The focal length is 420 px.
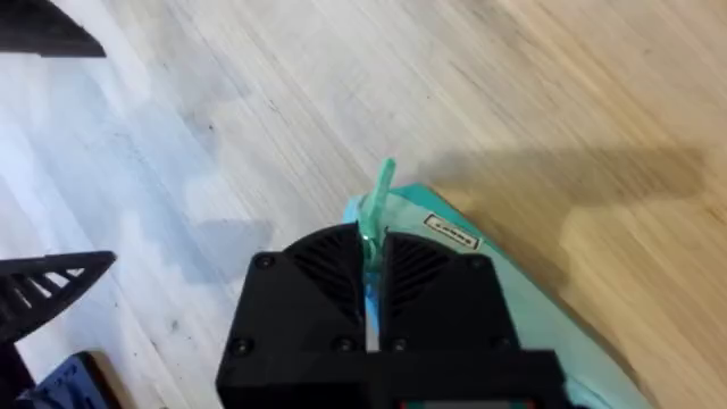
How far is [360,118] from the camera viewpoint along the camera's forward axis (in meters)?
0.290

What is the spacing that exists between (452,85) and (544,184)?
0.086 m

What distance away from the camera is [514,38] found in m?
0.262

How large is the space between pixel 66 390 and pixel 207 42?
1.027 ft

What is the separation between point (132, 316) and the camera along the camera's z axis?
1.134 ft

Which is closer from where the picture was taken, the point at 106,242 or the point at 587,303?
the point at 587,303

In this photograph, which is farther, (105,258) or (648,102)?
(648,102)

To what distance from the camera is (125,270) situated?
34.7cm

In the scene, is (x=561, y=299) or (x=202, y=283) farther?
(x=202, y=283)

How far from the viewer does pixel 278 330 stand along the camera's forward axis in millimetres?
118

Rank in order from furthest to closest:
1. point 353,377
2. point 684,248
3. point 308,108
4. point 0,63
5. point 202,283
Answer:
point 0,63 > point 202,283 > point 308,108 > point 684,248 > point 353,377

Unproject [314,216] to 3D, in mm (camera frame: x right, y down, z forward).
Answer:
(-39, 13, 301)

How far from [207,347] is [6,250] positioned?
226 millimetres

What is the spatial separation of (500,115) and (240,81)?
0.628ft

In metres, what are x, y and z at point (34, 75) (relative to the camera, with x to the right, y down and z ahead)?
(-0.300, -0.110, 0.372)

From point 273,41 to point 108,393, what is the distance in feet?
1.053

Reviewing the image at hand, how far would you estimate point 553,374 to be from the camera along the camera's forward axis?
97mm

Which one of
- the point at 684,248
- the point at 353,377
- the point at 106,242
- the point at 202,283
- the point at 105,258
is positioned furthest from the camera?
the point at 106,242

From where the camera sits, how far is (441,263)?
0.152m

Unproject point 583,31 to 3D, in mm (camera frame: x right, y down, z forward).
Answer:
(130, -101, 251)

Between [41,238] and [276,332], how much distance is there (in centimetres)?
36.9

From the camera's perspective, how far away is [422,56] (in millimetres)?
278

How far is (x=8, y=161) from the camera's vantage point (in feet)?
1.253
